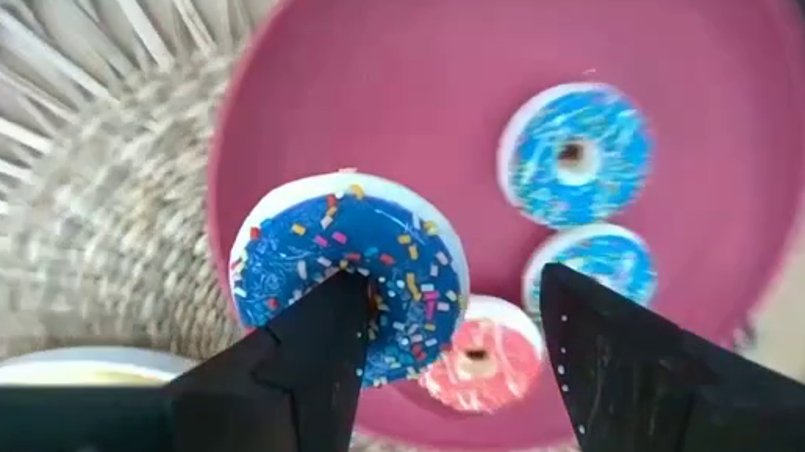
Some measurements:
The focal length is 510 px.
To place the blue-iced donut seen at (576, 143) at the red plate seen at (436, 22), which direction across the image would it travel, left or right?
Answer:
left
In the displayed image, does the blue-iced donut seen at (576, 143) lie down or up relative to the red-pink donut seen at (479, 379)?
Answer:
up
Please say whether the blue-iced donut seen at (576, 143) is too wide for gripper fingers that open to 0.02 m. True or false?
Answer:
true
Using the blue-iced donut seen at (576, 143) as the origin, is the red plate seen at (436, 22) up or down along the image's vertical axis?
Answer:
up
